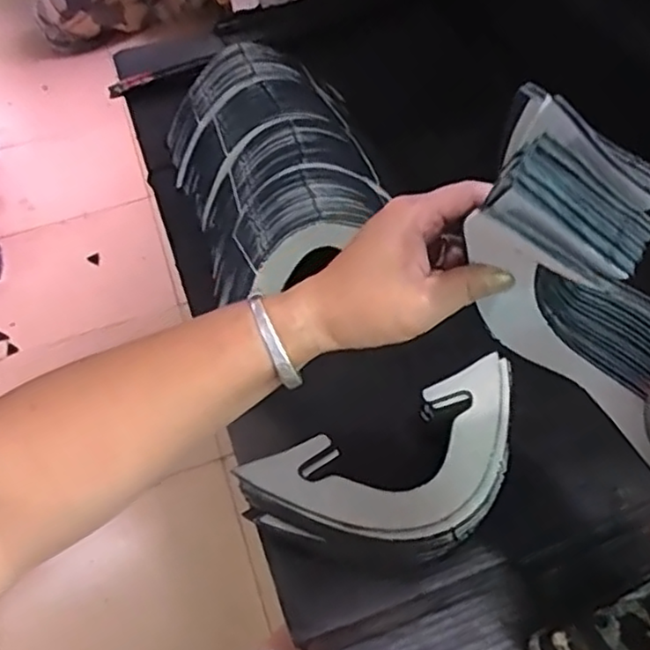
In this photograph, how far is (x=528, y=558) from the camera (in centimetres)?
57.8

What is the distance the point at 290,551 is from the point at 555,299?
34.3 cm

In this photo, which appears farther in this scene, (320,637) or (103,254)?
(103,254)

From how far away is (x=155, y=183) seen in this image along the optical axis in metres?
0.97

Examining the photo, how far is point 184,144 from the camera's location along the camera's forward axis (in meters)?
0.94

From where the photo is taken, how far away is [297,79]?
0.93 metres

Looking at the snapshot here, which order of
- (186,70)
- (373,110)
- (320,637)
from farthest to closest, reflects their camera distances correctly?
(373,110), (186,70), (320,637)

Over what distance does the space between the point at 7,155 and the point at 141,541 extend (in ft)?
5.50

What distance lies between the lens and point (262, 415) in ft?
2.21

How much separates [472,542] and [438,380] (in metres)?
0.14

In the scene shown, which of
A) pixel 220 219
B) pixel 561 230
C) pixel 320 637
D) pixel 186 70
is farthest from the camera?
pixel 186 70

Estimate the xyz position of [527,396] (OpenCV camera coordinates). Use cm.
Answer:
(19.0, 6.7, 63.1)

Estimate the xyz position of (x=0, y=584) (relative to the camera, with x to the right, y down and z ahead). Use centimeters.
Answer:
(-17.2, 13.7, 35.5)

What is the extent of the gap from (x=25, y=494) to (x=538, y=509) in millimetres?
435

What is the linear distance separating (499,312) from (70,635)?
4.259ft

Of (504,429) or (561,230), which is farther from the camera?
(504,429)

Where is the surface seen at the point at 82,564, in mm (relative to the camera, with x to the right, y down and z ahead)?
(-513, 506, 1421)

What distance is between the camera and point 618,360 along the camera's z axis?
1.269 ft

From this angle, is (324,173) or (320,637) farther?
(324,173)

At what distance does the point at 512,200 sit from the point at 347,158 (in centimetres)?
51.9

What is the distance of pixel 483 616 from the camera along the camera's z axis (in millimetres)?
544

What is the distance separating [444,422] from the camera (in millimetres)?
599

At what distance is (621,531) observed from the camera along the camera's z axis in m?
0.56
